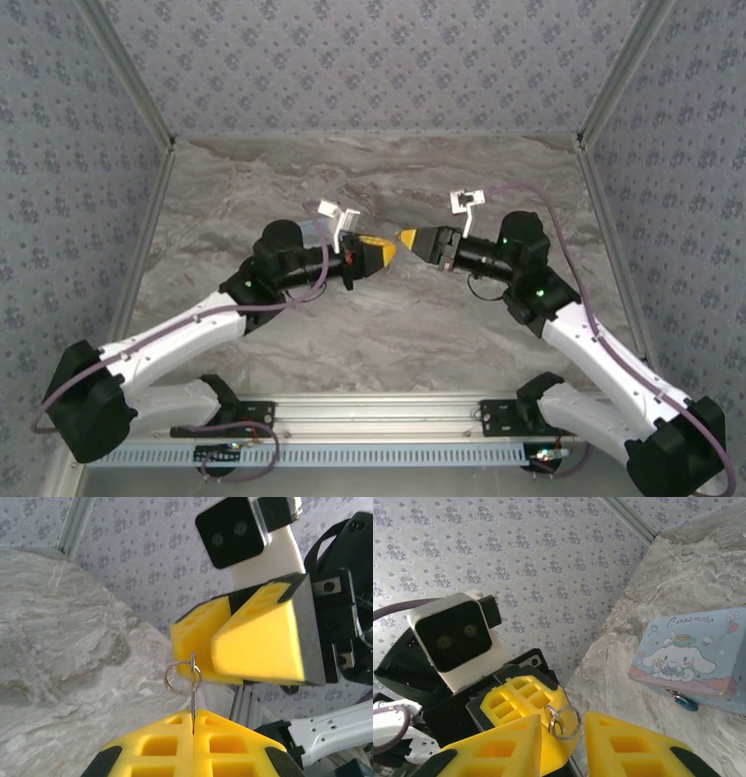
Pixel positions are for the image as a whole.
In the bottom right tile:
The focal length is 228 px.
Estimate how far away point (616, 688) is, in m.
0.541
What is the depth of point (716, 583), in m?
0.457
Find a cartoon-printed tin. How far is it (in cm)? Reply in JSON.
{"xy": [687, 654], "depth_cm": 33.5}
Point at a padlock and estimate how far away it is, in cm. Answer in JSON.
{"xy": [682, 701], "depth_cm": 35.3}
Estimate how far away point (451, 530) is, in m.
0.643
